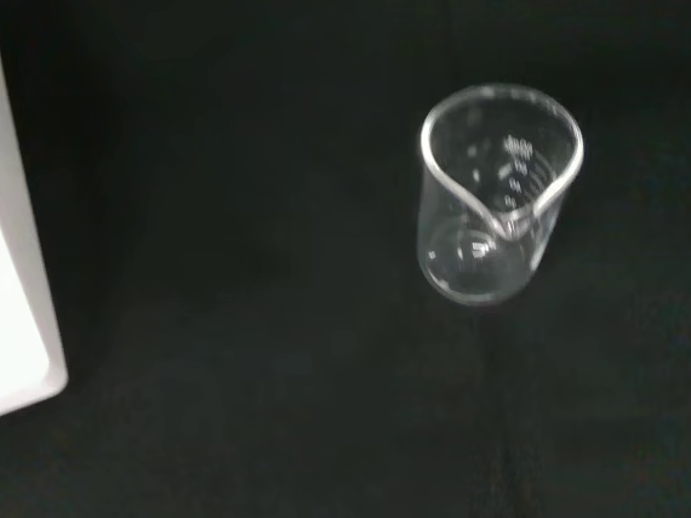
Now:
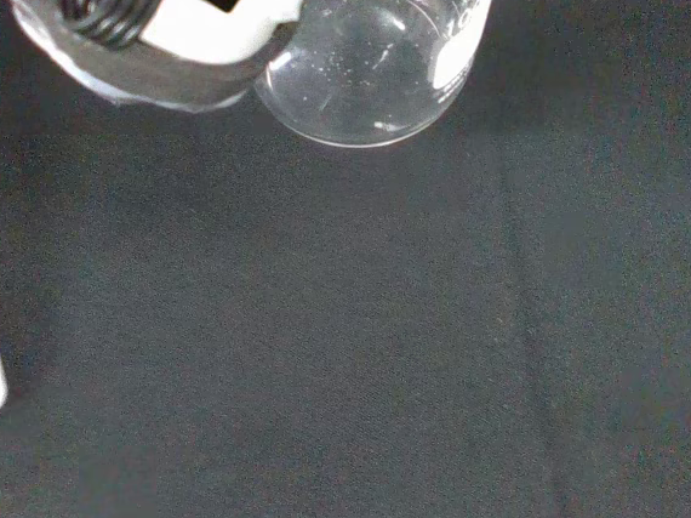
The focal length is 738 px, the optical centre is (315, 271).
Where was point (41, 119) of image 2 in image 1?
[100, 168]
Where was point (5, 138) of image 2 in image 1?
[70, 183]
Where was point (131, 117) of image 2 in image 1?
[172, 168]
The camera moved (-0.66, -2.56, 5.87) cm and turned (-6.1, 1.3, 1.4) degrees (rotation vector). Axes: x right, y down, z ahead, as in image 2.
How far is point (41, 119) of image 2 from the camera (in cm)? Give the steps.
Match in image 1: (100, 168)
Lens distortion: small
Without the rotation = (100, 168) rotated by (6.1, -1.3, -1.4) degrees = (74, 91)
Parallax in x = 74 - 41 = 33 px
Pixels from centre = 74 - 315 = -241 px
Depth = (focal length * move right - pixels from centre * move ahead) / parallax = (738 * (-0.66) - (-241) * 5.87) / 33 = (-487.08 - (-1414.67)) / 33 = 927.59 / 33 = 28.1 cm
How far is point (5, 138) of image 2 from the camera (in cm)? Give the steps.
Match in image 1: (70, 183)
Lens distortion: small
Without the rotation = (70, 183) rotated by (6.1, -1.3, -1.4) degrees = (43, 107)
Parallax in x = 43 - 5 = 38 px
Pixels from centre = 43 - 315 = -272 px
Depth = (focal length * move right - pixels from centre * move ahead) / parallax = (738 * (-0.66) - (-272) * 5.87) / 38 = (-487.08 - (-1596.64)) / 38 = 1109.56 / 38 = 29.2 cm
